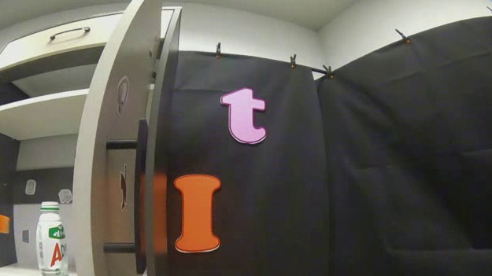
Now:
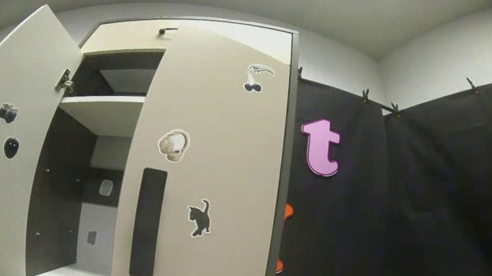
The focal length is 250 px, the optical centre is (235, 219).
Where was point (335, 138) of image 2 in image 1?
[260, 104]
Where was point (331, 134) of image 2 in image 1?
[255, 101]
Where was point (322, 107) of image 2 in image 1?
[243, 76]
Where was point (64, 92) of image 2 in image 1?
out of view
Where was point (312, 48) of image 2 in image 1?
[240, 25]
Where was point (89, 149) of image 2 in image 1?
[12, 154]
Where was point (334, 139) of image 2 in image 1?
[258, 106]
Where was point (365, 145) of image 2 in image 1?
[295, 109]
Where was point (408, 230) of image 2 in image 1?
[354, 190]
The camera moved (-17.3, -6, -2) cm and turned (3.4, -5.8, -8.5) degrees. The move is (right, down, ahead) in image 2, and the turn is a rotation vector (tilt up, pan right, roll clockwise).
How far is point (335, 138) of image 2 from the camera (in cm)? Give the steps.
Same point in image 1: (260, 104)
Lens distortion: too large to triangulate
Depth ≈ 102.8 cm
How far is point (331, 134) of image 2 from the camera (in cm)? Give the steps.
Same point in image 1: (255, 101)
Lens distortion: too large to triangulate
Depth ≈ 102.3 cm
